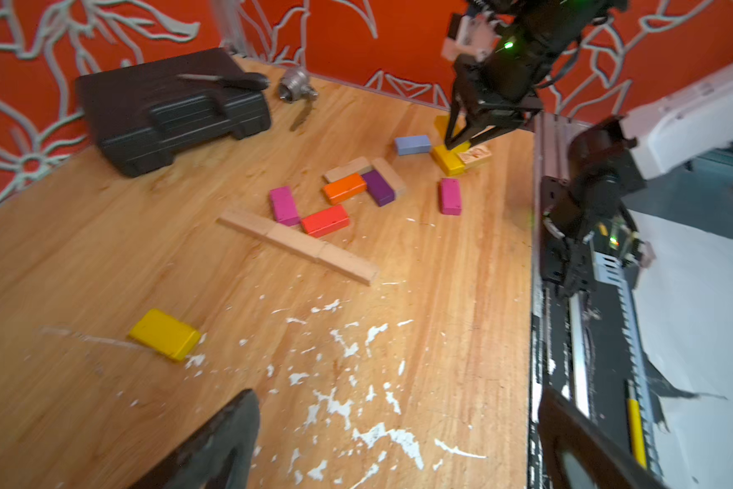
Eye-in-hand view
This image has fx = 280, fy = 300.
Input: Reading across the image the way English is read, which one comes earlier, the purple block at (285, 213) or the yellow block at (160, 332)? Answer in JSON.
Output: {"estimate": "the yellow block"}
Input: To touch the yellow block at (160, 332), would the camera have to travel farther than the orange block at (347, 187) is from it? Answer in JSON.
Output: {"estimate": "no"}
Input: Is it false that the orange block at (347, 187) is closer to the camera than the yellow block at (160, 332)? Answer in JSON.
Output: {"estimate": "yes"}
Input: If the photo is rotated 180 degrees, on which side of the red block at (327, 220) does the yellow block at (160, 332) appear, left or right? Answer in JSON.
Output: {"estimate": "right"}
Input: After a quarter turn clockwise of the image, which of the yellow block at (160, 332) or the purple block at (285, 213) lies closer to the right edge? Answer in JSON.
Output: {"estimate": "the purple block"}
